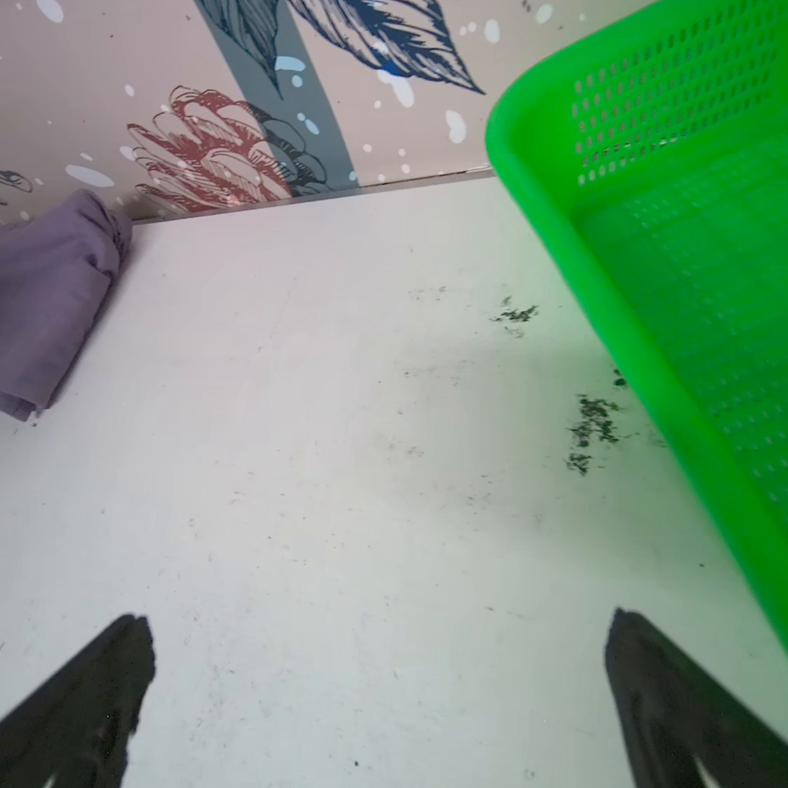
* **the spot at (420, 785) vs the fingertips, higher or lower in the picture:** lower
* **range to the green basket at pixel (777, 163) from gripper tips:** 383 mm
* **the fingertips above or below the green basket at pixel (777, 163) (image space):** below
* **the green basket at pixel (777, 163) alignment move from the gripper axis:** 260 mm to the right, 62 mm up
